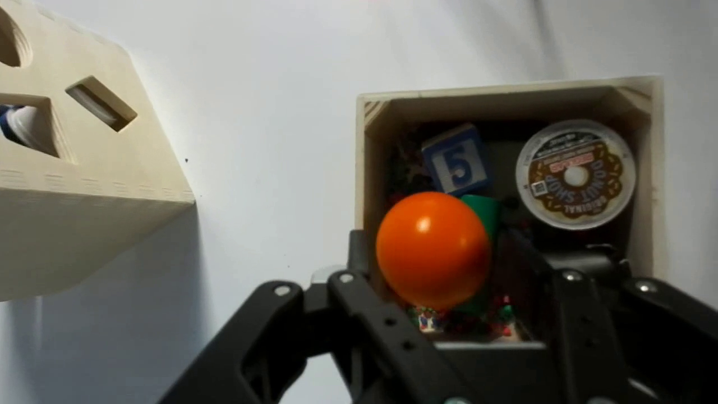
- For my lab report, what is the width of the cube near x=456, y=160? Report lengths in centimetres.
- 2.9 centimetres
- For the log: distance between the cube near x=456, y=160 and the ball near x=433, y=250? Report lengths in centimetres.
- 6.3 centimetres
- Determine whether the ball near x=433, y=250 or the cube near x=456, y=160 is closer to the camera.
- the ball
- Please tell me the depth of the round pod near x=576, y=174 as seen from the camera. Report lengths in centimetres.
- 18.2 centimetres
